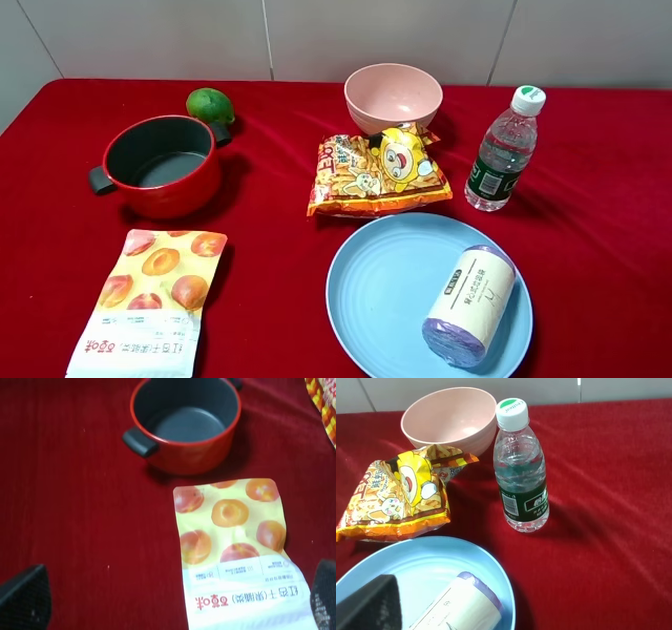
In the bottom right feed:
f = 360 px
Is the target, the plate at 426,560, left or right of where the fingers are? -> left
State the lateral offset of the roll at 452,620 with respect to the gripper tips. I need it in centimetres. -> 6.9 centimeters to the left
how far do I still have to push forward to be even with the roll at 452,620
I need it in centimetres. -> 16.0 centimeters
Along the gripper frame's vertical axis, how far is the roll at 452,620 from where the gripper points? I need it in centimetres. -> 14.3 centimeters down
Estimate the distance between the camera and the plate at 426,560. I need it in centimetres. -> 43.1 centimeters
